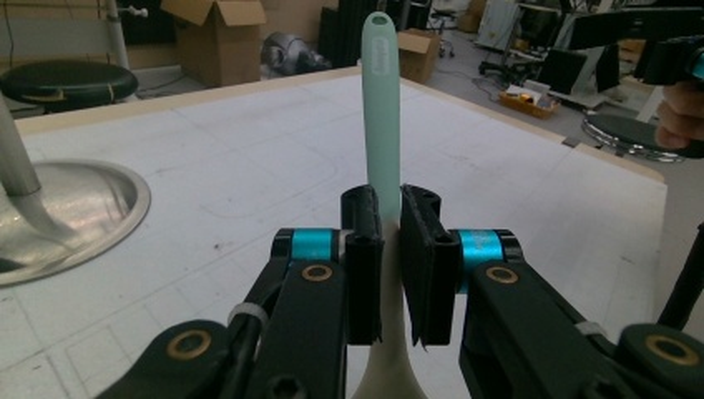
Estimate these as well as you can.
<question>I need the depth offset of pixel (40, 198) relative to the utensil seen at (381, 100), please.</question>
<answer>about 14.5 cm</answer>
<question>I need the depth offset of pixel (105, 123) relative to pixel (249, 263), please.</question>
<answer>about 13.6 cm</answer>
<question>I need the depth offset of pixel (278, 62) relative to pixel (102, 198), please.</question>
<answer>about 219.3 cm</answer>
<question>Okay, pixel (404, 100) versus pixel (477, 178): which one's closer to the camera?</question>
<answer>pixel (477, 178)</answer>
<question>Let me check the distance from pixel (404, 100) to the utensil seen at (381, 100).</question>
<answer>about 50.8 cm</answer>
